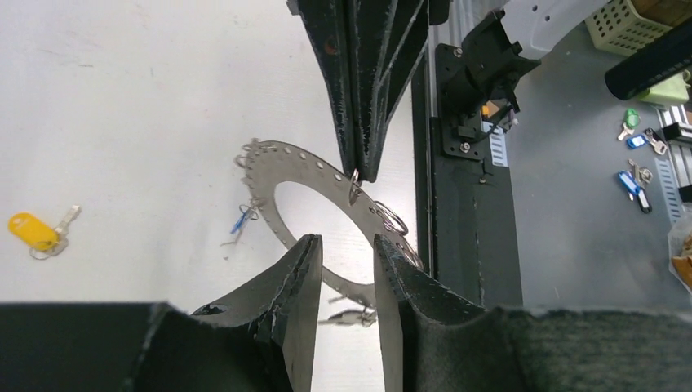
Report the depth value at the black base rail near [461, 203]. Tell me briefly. Around 0.501m.
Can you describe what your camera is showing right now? A black gripper is at a large flat metal ring with small rings and keys on it, above a white table, with another robot arm and more tagged keys in view.
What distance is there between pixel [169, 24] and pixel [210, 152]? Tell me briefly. roughly 0.185m
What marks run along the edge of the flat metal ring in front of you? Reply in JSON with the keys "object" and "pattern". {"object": "flat metal ring", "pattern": "row of small round holes"}
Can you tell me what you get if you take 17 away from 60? 43
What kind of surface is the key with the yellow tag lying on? A plain white tabletop
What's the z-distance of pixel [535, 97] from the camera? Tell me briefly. It's roughly 0.609m from the lens.
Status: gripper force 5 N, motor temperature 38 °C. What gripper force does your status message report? The reported gripper force is 5 N.
